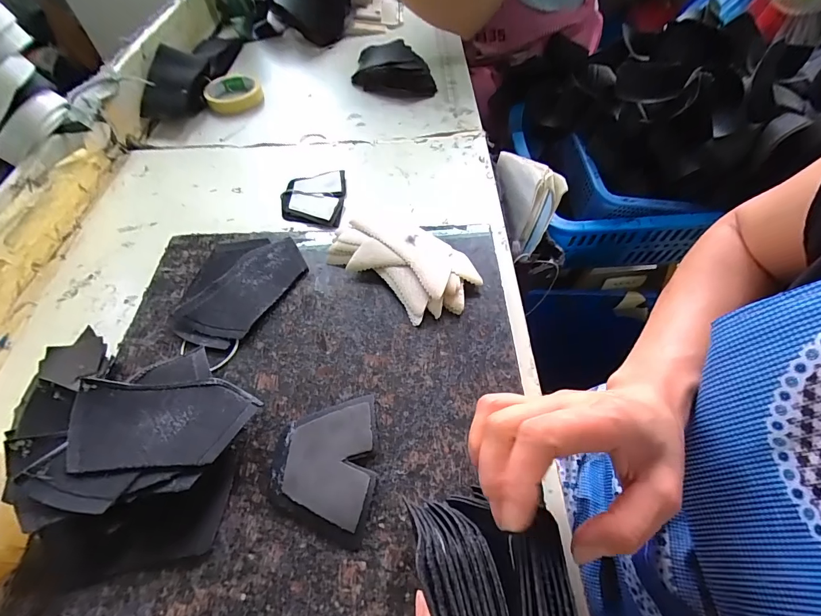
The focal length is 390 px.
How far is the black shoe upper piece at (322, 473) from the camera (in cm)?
28.9
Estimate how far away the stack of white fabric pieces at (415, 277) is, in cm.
39.1
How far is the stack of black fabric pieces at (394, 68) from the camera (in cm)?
66.0
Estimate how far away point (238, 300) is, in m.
0.376
